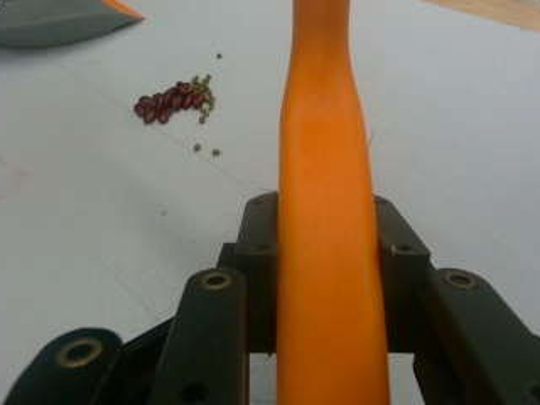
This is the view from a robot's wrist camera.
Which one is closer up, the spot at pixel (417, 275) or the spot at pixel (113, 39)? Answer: It's the spot at pixel (417, 275).
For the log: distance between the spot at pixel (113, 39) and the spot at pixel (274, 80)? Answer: Roughly 17.8 cm.
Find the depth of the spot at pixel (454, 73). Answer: The depth is 29.7 cm.
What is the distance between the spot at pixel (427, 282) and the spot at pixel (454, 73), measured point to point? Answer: Best guess: 28.4 cm.
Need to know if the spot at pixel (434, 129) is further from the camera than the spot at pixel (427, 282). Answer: Yep
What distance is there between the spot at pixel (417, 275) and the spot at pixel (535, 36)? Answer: It comes to 37.0 cm.
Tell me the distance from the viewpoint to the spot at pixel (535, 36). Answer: Depth: 32.6 cm.
